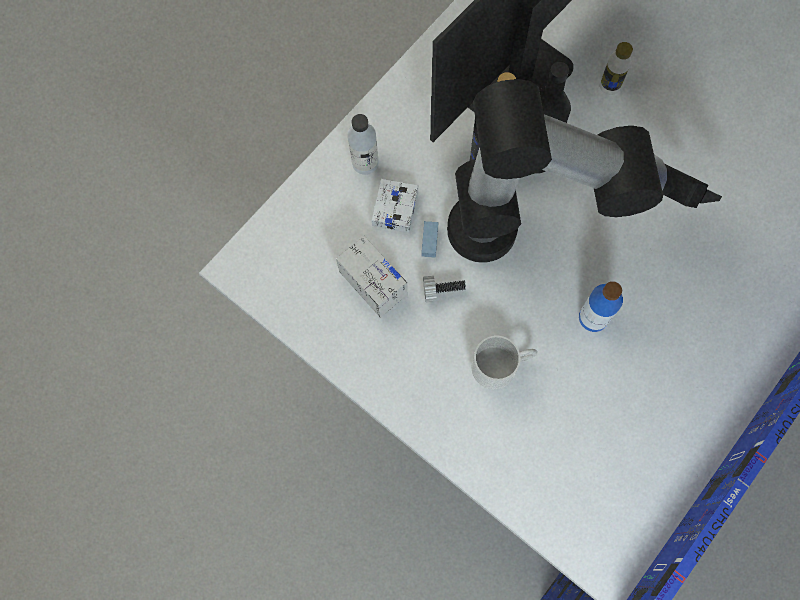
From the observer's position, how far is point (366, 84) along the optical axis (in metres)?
2.700

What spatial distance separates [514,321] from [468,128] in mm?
411

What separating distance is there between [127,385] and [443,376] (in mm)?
1255

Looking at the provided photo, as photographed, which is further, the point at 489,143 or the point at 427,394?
the point at 427,394

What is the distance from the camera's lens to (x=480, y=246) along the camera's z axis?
5.091 feet

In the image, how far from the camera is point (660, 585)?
4.151ft

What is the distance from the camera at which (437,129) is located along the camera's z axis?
1532 mm

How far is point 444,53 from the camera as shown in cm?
131.7

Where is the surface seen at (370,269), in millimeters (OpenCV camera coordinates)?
(-53, -55, 1499)

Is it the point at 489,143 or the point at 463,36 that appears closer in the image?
the point at 489,143

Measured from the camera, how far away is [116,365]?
2430 mm

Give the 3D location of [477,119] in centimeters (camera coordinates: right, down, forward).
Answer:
(11.5, -26.8, 123.4)

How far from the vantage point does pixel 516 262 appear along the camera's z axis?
1.578 metres

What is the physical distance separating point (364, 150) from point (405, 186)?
110 mm

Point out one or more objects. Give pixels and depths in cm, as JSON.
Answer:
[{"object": "box", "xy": [372, 276], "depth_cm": 149.5}, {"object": "bottle", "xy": [601, 306], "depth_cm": 141.7}]

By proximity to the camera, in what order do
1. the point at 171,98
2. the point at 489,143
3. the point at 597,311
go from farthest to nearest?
the point at 171,98 → the point at 597,311 → the point at 489,143

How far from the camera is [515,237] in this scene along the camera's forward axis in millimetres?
1559

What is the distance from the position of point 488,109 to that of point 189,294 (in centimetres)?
151.6
